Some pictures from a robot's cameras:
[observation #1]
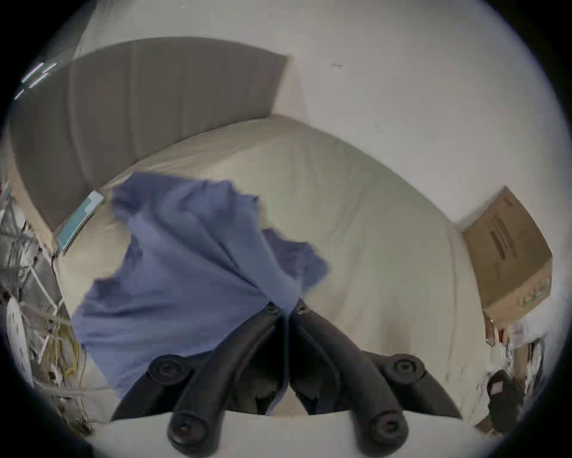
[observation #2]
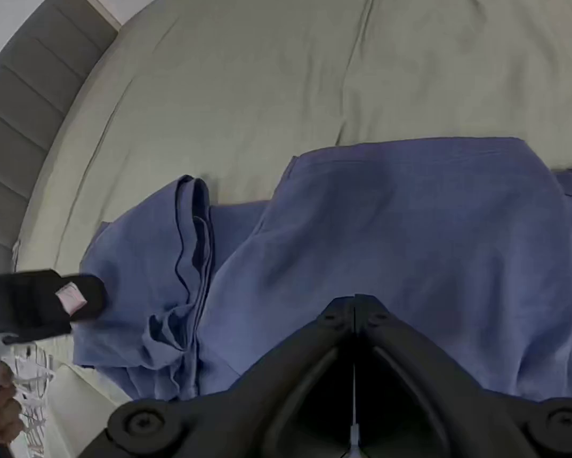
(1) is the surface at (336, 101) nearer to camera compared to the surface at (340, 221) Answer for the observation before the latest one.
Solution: No
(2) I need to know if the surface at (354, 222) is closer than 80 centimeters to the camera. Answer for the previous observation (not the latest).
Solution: Yes
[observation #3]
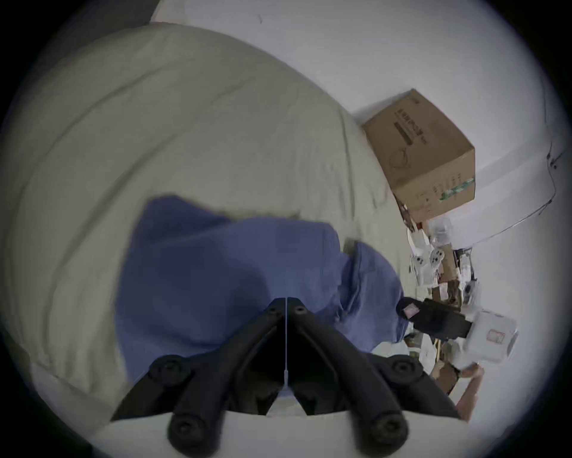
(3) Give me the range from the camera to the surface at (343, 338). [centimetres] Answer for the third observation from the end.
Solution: 6.3
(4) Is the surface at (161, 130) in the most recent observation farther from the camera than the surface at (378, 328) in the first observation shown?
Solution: No
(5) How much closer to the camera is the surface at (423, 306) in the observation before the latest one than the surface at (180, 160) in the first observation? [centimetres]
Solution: 23.8
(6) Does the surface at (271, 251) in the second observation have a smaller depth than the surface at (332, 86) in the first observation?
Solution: Yes
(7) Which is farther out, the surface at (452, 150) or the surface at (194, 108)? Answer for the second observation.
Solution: surface at (194, 108)
